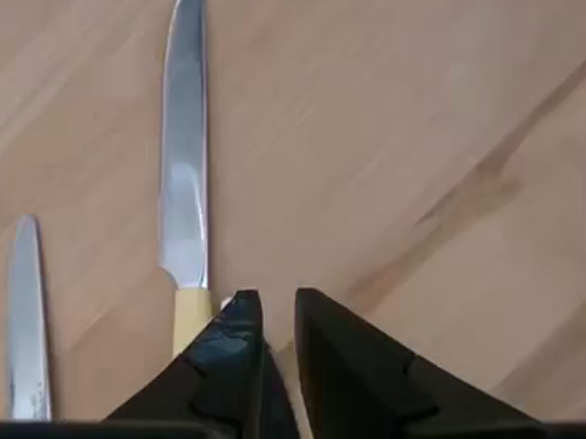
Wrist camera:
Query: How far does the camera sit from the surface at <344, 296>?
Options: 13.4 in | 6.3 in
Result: 6.3 in
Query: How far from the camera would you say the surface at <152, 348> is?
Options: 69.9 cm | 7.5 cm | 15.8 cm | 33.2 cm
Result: 15.8 cm
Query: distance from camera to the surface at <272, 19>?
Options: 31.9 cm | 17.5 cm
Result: 17.5 cm
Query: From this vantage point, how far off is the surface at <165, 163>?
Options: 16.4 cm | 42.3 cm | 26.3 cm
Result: 16.4 cm
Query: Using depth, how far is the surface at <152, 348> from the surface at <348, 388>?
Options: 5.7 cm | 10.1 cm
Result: 10.1 cm
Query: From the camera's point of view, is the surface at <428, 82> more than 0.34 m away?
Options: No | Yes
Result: No
